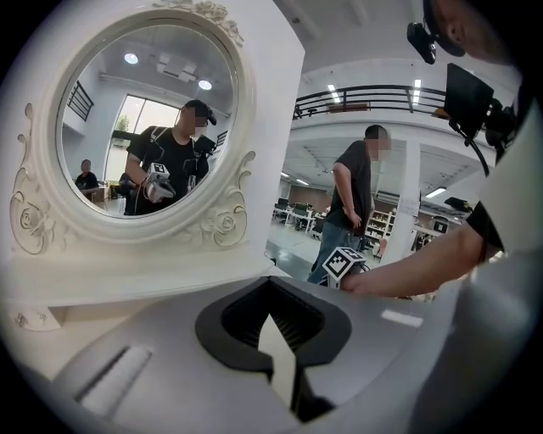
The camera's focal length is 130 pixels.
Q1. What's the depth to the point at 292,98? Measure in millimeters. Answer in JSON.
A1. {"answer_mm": 483}

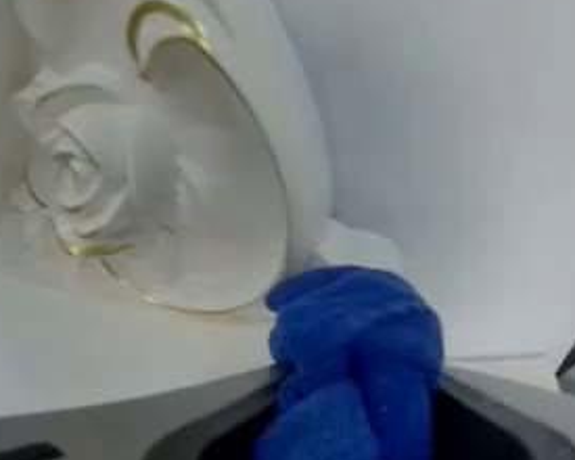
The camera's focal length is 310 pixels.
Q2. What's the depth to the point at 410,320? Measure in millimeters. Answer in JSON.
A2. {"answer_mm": 80}

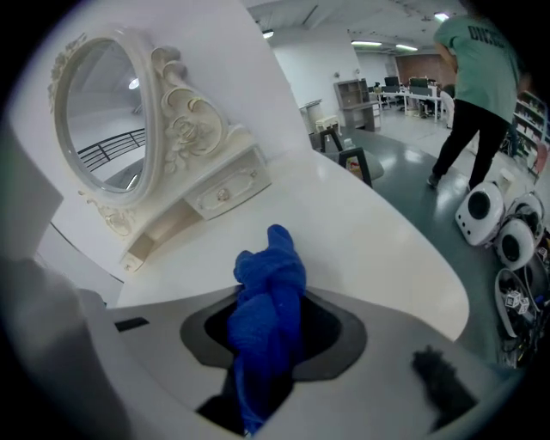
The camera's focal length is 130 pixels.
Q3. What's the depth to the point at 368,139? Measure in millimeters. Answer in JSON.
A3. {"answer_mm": 1718}

